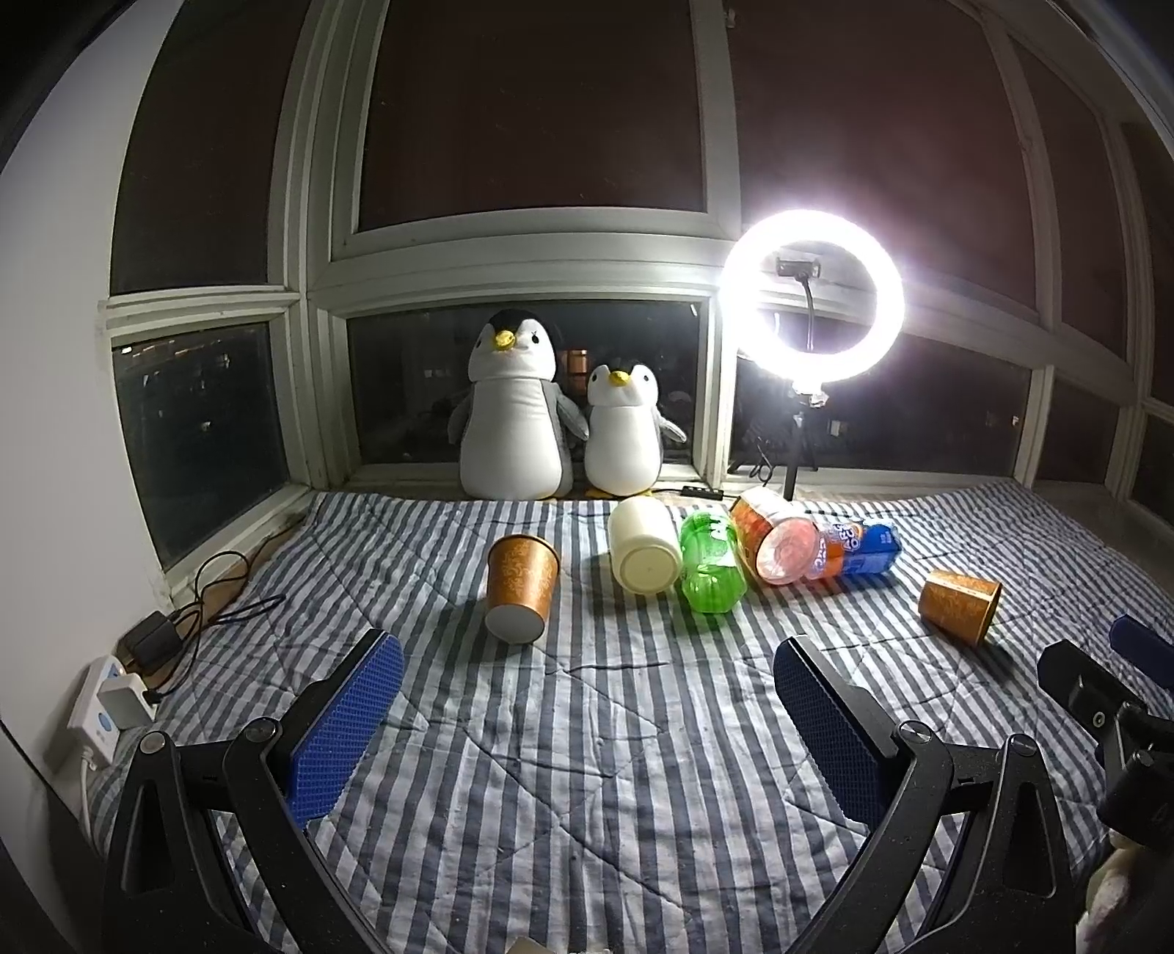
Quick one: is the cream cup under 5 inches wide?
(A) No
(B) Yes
(B) Yes
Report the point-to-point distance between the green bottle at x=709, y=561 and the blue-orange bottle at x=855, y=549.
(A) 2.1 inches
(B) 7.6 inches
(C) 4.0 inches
(B) 7.6 inches
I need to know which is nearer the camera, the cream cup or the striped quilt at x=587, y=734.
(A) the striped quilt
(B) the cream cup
(A) the striped quilt
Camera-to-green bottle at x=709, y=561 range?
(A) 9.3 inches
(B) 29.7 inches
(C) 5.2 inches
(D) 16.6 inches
(D) 16.6 inches
